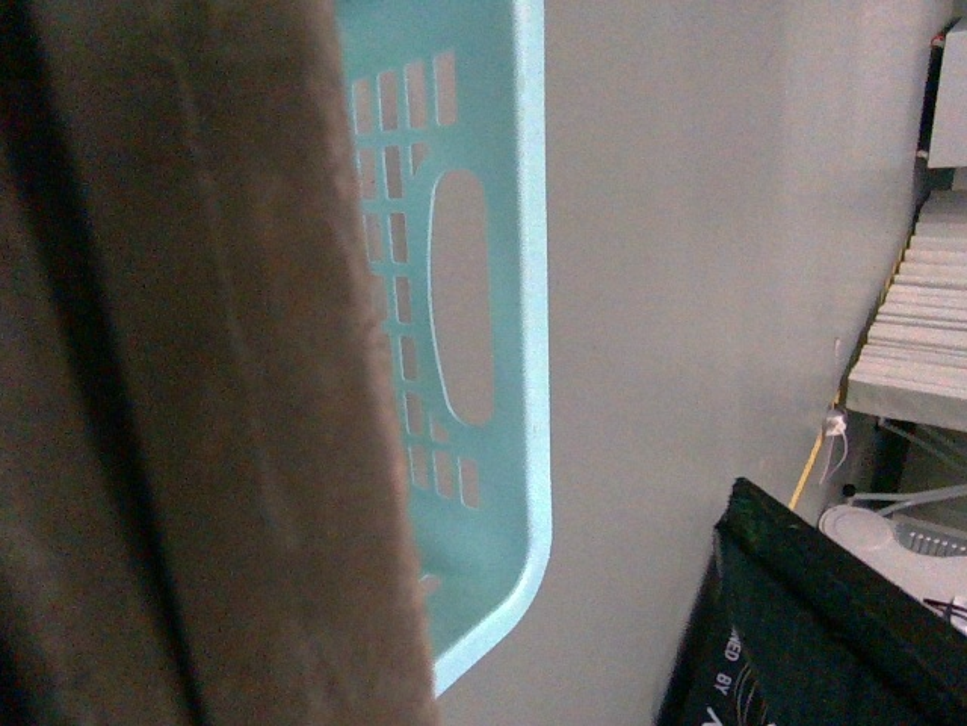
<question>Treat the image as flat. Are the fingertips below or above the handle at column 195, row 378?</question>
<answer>Below</answer>
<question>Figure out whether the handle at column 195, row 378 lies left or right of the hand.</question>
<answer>Left</answer>
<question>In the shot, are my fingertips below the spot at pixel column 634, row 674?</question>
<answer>No</answer>
